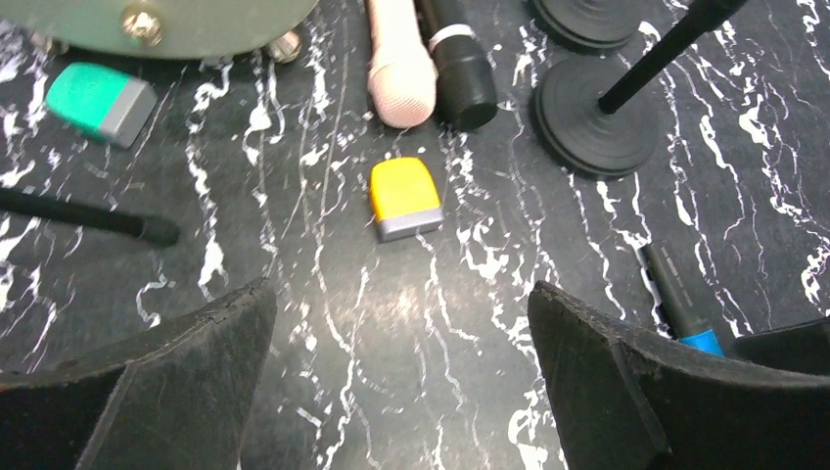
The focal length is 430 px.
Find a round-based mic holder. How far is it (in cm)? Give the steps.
Pixel: (592, 26)
Endpoints: (542, 27), (637, 27)
Size in the image = 637 - 542 = 95 px
Actual size ≈ 8.8 cm
Distance = focal length · actual size / size in the image = 430 · 8.8 / 95 = 39.8 cm
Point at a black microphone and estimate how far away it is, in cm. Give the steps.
Pixel: (465, 87)
Endpoints: (436, 66), (485, 55)
Size in the image = √((485 - 436)² + (66 - 55)²) = 50 px
Actual size ≈ 3.7 cm
Distance = focal length · actual size / size in the image = 430 · 3.7 / 50 = 31.8 cm
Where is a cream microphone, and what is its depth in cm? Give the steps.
Pixel: (401, 70)
Endpoints: (371, 64), (433, 63)
Size in the image = √((433 - 371)² + (64 - 63)²) = 62 px
Actual size ≈ 4.4 cm
Distance = focal length · actual size / size in the image = 430 · 4.4 / 62 = 30.5 cm
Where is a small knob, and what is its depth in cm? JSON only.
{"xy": [139, 22], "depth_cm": 24.7}
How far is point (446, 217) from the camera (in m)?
0.314
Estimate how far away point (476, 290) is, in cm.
30.2
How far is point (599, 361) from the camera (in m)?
0.095
